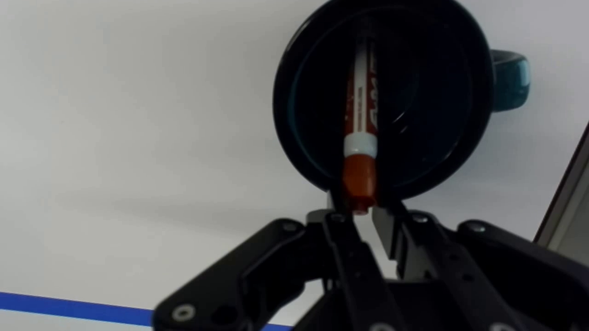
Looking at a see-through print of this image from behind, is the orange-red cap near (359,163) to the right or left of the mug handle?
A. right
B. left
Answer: A
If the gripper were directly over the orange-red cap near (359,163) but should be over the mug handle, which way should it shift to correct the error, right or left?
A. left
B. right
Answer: B
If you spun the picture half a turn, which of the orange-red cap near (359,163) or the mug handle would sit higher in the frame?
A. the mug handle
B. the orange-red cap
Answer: B
